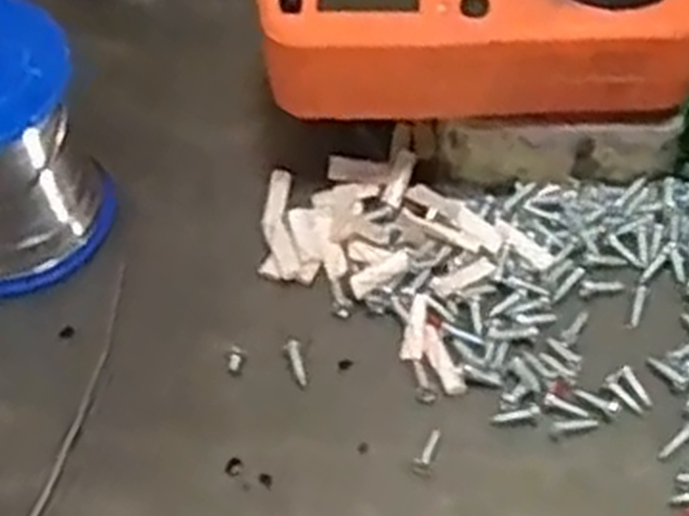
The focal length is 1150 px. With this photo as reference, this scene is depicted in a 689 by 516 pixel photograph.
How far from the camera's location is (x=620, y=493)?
30.6 cm

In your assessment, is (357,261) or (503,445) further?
(357,261)

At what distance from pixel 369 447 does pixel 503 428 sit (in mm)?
39

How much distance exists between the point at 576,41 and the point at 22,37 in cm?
15.1

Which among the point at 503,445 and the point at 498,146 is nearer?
the point at 503,445

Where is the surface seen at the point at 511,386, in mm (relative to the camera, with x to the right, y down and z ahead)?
(48, 37, 326)

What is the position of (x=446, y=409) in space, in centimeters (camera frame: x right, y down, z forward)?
(2.9, 4.3, 32.4)

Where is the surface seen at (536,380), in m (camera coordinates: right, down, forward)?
(0.056, 0.036, 0.327)

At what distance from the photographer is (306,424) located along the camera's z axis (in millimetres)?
324

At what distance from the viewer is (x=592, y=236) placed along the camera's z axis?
1.169ft

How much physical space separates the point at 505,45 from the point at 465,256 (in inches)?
2.53

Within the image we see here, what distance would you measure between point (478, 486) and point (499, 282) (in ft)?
0.218

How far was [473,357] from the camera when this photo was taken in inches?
13.06

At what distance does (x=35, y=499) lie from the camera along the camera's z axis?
0.312 meters

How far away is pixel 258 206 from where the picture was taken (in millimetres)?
372

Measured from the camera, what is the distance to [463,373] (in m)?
0.329

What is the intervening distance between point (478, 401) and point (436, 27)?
104mm

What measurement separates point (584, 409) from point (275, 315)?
3.76 inches

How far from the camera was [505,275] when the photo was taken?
347 millimetres

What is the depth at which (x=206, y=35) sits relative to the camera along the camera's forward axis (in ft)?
1.403
